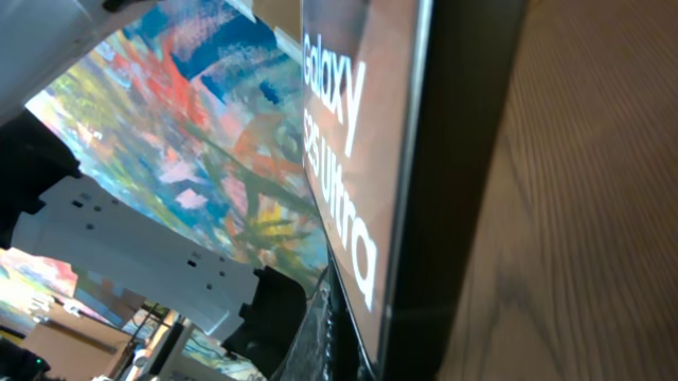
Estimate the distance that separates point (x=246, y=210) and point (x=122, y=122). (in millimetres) 482mm
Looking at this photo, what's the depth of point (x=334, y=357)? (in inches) 2.5in
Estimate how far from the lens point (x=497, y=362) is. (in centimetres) 27.8cm
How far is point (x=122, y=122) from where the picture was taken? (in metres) 1.080m
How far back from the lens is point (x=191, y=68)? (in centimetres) 87.4cm
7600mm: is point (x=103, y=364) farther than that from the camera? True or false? False
